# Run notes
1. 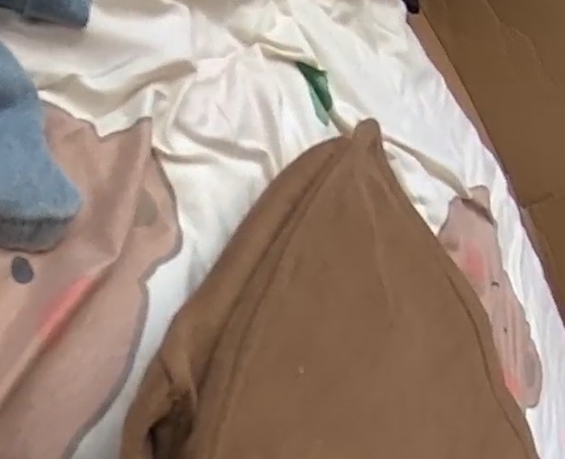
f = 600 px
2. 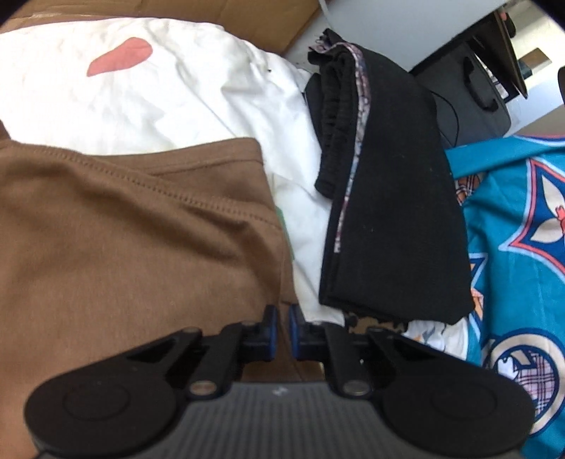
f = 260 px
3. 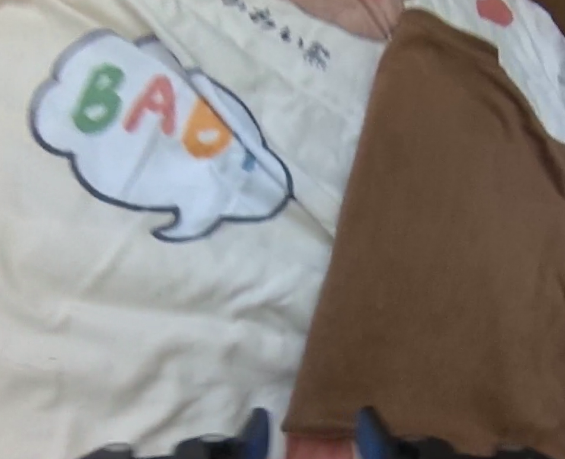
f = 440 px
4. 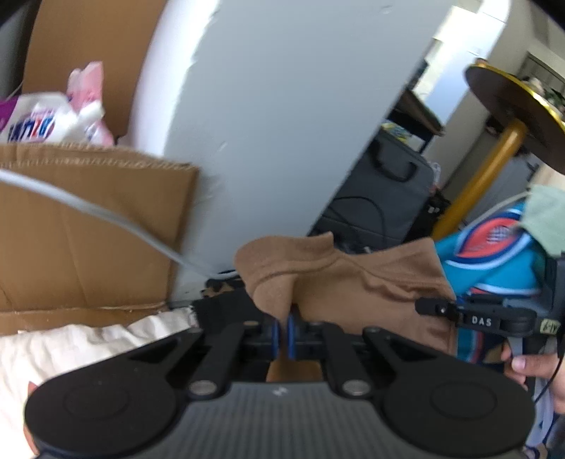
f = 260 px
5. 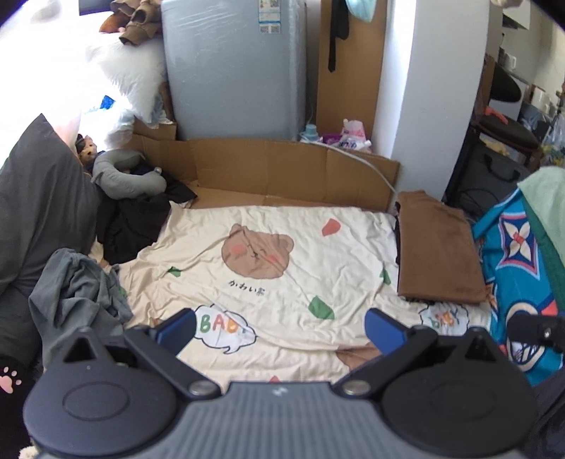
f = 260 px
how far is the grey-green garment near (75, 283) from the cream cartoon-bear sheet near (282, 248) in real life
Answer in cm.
59.6

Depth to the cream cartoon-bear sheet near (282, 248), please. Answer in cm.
77.4

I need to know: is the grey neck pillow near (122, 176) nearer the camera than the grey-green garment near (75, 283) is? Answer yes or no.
No.

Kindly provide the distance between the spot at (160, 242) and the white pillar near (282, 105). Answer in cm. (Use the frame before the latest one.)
17.1

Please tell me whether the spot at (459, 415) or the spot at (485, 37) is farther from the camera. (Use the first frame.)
spot at (485, 37)

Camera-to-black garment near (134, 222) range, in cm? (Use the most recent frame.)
74.2

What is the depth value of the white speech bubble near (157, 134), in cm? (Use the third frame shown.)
24.7

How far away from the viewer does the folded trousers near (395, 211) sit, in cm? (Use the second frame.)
18.9

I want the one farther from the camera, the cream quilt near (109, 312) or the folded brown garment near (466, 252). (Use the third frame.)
folded brown garment

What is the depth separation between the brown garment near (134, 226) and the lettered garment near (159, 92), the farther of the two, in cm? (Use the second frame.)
5.4

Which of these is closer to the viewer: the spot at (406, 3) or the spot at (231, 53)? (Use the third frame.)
spot at (231, 53)

